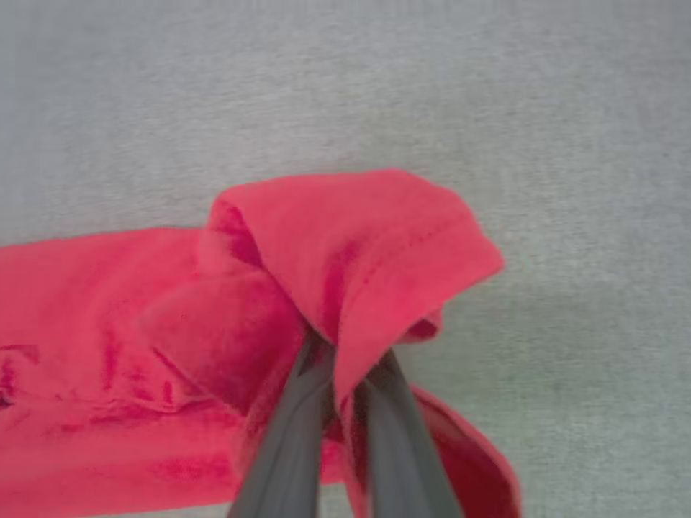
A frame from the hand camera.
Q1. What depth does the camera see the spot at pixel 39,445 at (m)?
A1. 0.162

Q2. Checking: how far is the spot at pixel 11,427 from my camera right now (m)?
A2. 0.165

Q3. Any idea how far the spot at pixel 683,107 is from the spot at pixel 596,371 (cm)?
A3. 12.2

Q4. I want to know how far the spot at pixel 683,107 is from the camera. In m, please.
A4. 0.152

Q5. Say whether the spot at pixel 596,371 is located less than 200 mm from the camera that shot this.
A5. Yes

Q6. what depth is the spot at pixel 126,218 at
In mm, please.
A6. 180

